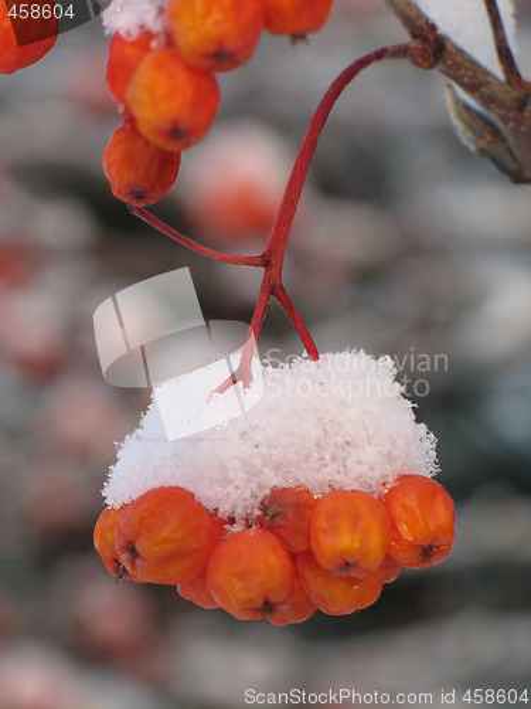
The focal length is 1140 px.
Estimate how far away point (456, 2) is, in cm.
13.3
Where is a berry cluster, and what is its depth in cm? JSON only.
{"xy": [281, 546], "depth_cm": 10.5}
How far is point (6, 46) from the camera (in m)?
0.104
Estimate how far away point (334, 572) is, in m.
0.104
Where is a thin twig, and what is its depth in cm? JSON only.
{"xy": [191, 241], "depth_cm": 11.3}
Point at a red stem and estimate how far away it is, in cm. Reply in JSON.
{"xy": [282, 220], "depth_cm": 11.0}
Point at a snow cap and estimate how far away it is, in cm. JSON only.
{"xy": [285, 438], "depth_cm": 11.0}
